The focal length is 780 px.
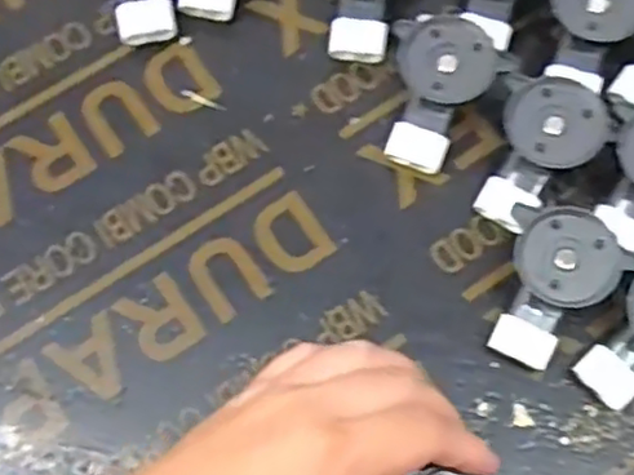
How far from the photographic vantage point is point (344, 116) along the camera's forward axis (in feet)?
1.27

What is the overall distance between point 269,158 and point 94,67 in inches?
3.92

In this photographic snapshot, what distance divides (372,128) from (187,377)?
14.8cm

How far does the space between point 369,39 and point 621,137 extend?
0.13 meters

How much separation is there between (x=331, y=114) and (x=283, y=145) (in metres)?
0.03

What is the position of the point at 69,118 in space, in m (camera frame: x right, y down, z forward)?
(-0.119, -0.056, 0.389)

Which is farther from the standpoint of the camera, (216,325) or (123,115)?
(123,115)

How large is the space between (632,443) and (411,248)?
0.13 meters

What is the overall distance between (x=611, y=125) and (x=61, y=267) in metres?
0.26

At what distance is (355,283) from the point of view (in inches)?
14.07

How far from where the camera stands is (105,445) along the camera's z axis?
334 mm

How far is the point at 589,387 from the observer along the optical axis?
333mm

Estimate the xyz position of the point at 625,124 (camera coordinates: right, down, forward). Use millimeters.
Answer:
(137, -49, 351)

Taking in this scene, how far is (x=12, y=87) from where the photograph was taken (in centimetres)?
39.5

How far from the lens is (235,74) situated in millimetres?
399

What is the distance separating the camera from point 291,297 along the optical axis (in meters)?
0.36

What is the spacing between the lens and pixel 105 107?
0.39 metres

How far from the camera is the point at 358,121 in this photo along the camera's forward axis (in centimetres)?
38.8

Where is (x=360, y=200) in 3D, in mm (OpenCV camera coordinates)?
(21, -16, 373)
